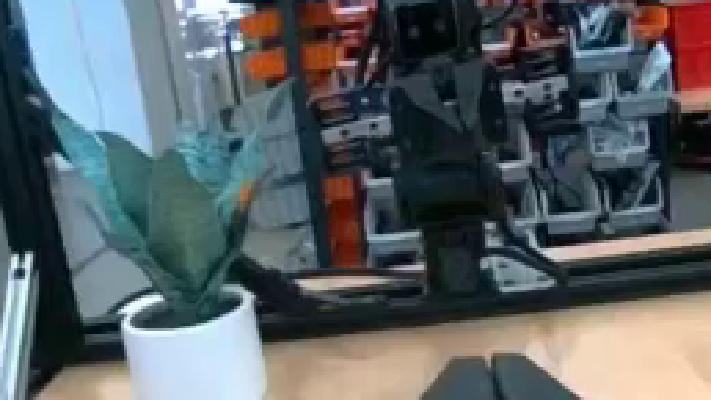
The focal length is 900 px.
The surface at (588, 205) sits 7.3 feet from the camera.
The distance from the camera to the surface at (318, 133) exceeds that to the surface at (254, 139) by 5.4 feet.
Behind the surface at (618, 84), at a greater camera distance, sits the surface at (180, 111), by 8.8 feet.
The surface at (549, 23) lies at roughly 7.3 feet from the camera.
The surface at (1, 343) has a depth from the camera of 2.4 feet.
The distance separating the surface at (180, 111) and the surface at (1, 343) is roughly 13.8 feet.
